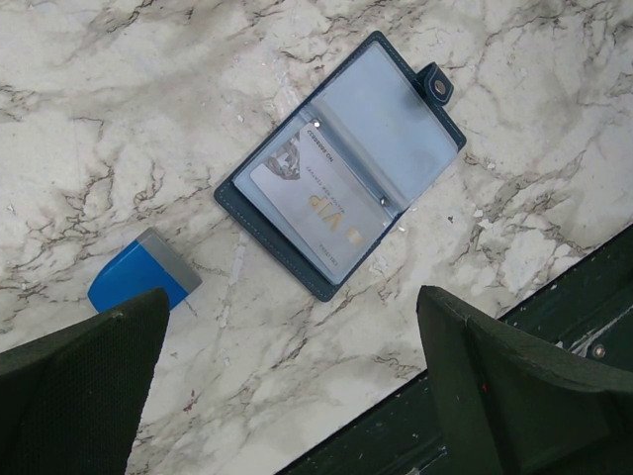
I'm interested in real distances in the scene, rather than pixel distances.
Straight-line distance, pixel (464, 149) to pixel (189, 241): 0.208 m.
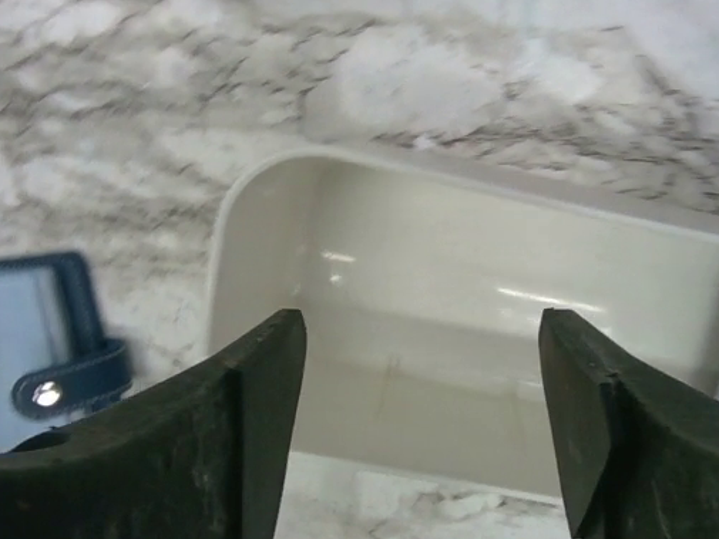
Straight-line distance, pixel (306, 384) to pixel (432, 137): 0.119 m.
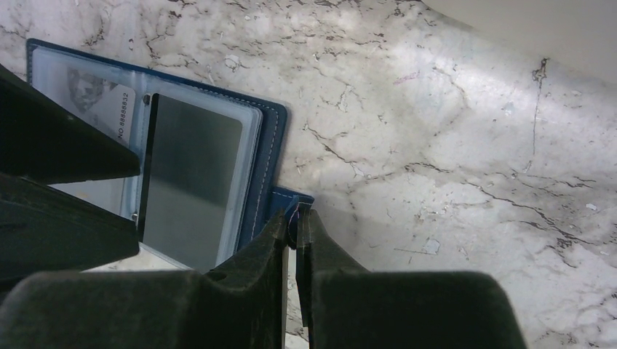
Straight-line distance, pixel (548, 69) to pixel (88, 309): 0.153 m.
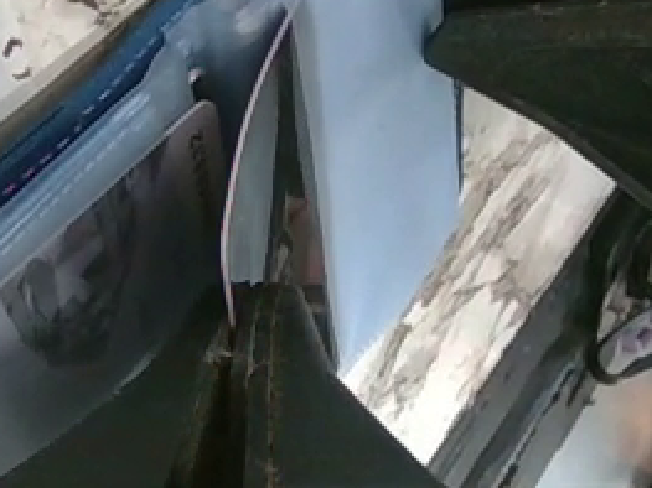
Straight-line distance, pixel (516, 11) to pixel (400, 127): 0.030 m.
